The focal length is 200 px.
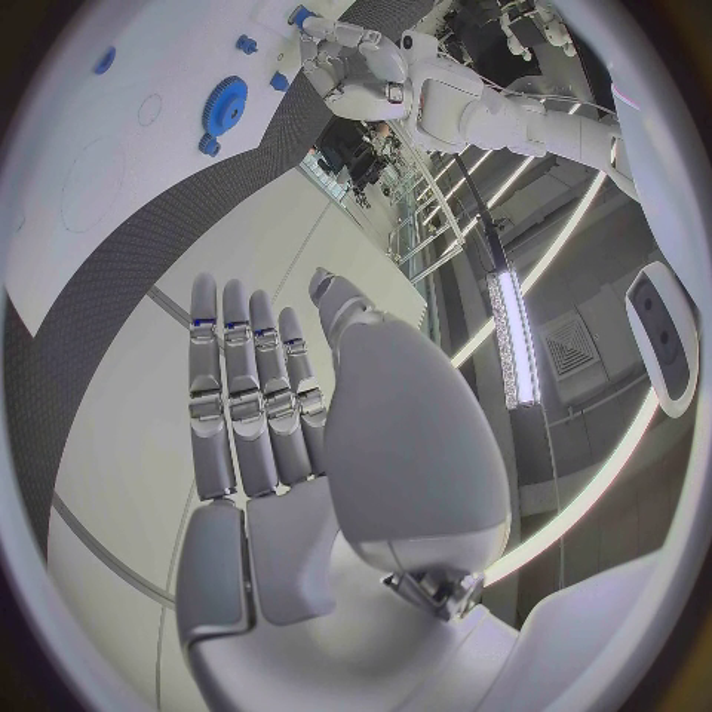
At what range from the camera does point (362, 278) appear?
1359mm

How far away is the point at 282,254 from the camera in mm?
1186

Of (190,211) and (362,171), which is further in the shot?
(362,171)

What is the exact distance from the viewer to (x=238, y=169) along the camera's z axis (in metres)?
0.260

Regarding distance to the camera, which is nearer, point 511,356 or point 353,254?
point 511,356

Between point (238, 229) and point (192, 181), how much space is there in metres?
1.032

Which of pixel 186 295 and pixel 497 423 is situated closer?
pixel 186 295

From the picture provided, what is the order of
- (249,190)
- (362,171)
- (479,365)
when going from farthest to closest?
(479,365) > (362,171) > (249,190)

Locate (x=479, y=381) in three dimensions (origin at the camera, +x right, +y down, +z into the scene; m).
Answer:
(1.585, 0.259, 2.148)

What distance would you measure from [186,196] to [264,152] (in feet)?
0.652

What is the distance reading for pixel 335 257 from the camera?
1293 millimetres

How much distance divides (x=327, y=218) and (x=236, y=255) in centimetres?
61.6

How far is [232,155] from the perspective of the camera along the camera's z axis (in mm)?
213

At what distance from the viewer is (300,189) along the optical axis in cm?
114.9

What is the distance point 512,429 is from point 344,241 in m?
2.118

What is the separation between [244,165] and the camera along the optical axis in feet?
0.880

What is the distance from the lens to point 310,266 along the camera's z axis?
1261 millimetres

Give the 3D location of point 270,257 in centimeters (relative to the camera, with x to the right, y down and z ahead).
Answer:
(-48.9, -48.9, 114.5)

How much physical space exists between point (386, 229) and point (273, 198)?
2860 millimetres

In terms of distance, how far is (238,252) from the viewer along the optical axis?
101.4 cm

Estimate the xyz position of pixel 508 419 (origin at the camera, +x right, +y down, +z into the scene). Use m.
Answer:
(1.663, 0.535, 1.692)

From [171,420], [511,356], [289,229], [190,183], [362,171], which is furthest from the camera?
[362,171]

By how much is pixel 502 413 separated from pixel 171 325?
277.0 centimetres
